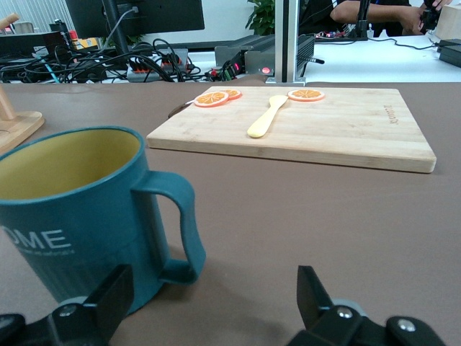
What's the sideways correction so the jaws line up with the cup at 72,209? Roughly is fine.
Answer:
left 6 cm
